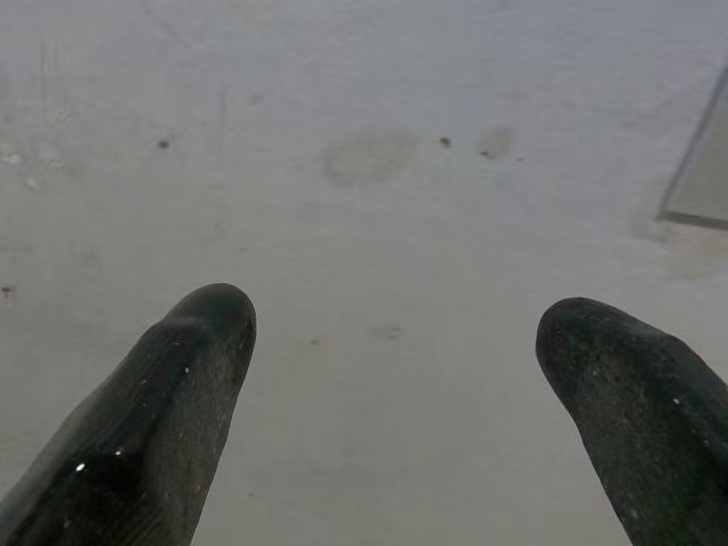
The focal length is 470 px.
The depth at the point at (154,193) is 383 millimeters.
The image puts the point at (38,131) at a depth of 371 millimeters.
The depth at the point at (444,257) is 380 millimeters.
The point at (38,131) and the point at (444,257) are 345 millimeters apart.
